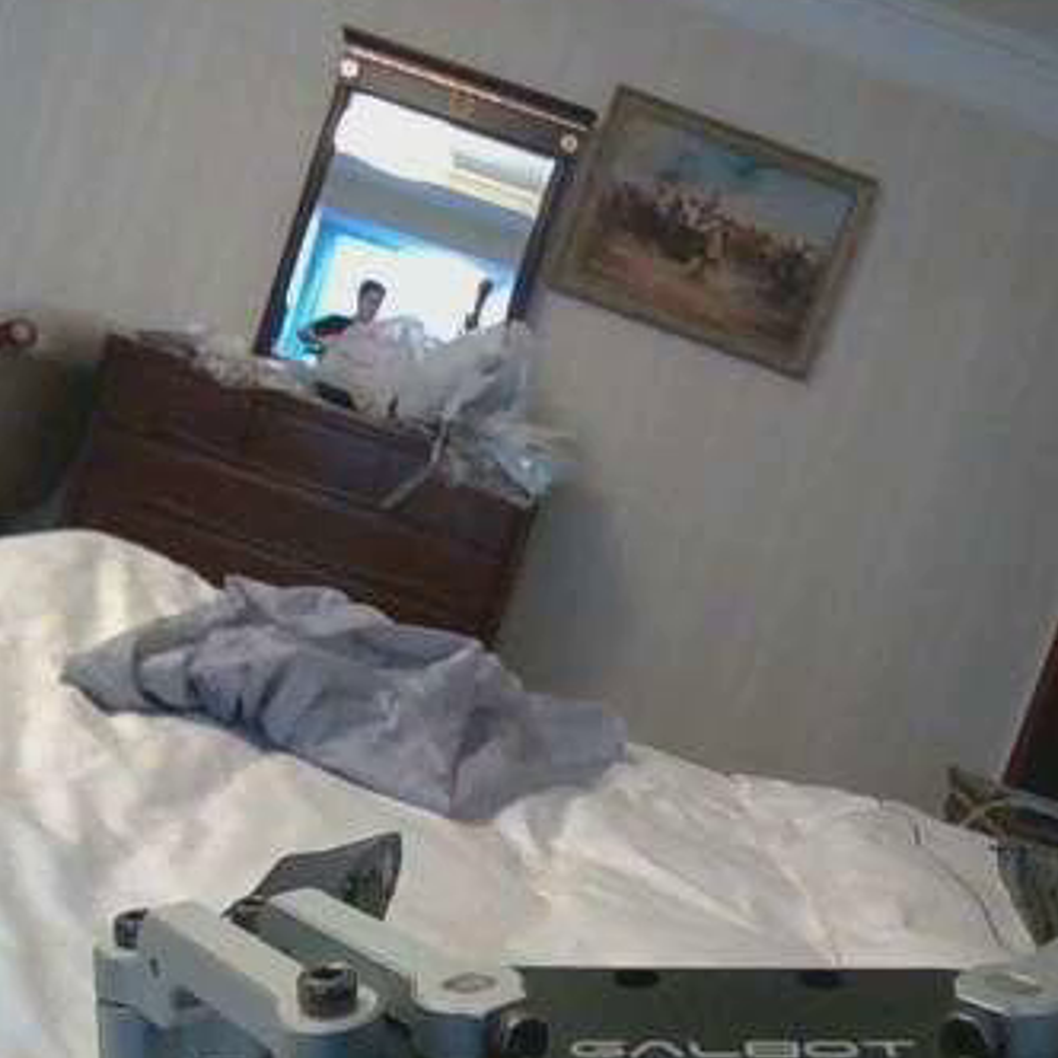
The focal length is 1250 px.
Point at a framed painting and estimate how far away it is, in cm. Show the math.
Location: (712, 231)
Edge pixels: (583, 185), (843, 281)
Size in the image = √((843 − 583)² + (281 − 185)²) = 277 px
True size ≈ 81.0 cm
Depth = focal length × true size / size in the image = 1250 × 81.0 / 277 = 365.5 cm
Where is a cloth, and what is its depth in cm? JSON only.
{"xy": [415, 715], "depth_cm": 124.5}
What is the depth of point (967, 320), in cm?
369.5
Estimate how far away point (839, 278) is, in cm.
367.3
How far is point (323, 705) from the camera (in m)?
1.188
